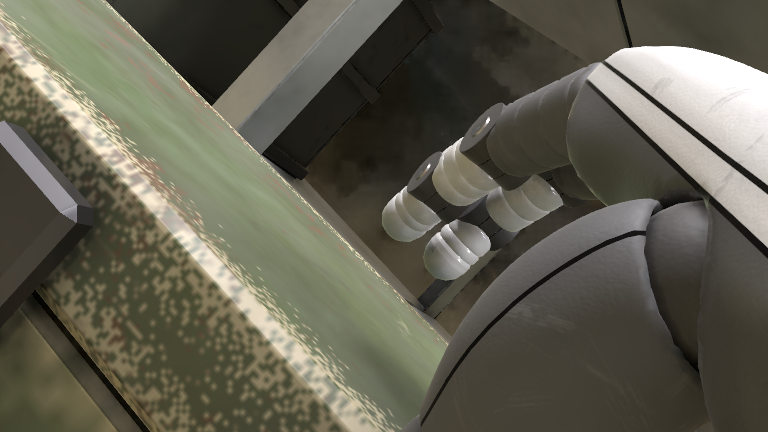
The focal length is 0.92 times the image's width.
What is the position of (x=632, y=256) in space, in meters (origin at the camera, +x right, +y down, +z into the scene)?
(0.029, 0.005, 0.082)

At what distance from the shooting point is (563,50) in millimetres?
1148

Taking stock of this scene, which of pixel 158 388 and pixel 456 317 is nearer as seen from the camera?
pixel 158 388

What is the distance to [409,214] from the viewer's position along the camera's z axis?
7.77 inches

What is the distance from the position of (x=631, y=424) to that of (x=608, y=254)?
0.065ft

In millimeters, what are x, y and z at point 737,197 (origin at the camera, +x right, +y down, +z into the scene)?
(38, -2, 76)

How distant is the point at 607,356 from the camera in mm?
81

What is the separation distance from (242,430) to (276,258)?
66mm

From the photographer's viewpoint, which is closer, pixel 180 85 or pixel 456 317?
pixel 180 85

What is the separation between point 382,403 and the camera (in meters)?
0.172

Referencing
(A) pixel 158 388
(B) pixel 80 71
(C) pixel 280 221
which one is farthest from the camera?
(C) pixel 280 221

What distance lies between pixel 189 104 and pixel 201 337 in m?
0.197

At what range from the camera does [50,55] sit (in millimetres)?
202

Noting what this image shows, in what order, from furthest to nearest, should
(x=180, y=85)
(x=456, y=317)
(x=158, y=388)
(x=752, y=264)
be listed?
(x=456, y=317), (x=180, y=85), (x=158, y=388), (x=752, y=264)

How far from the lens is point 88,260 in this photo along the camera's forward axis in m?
0.170

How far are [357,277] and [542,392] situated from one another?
215mm

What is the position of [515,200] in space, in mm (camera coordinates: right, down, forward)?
(36, -4, 193)

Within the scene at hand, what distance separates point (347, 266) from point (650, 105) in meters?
0.209

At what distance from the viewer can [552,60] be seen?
1150 millimetres

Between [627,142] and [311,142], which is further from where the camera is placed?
[311,142]

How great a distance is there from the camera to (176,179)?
0.197 m

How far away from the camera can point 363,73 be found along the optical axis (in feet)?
3.116

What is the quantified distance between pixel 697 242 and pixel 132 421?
13.6 centimetres
